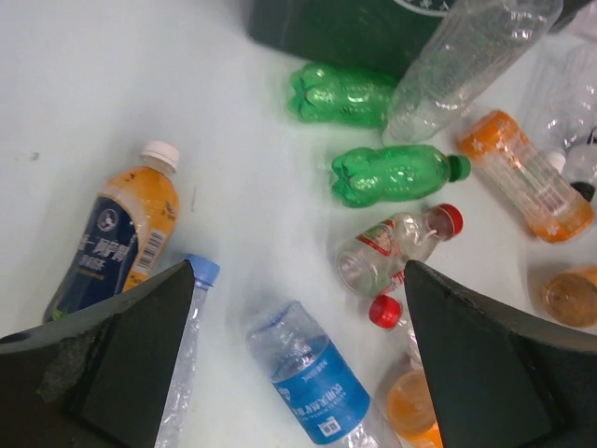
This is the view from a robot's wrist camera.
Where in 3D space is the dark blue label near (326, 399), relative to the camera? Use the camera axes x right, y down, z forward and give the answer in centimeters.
(2.0, 13.7, 28.8)
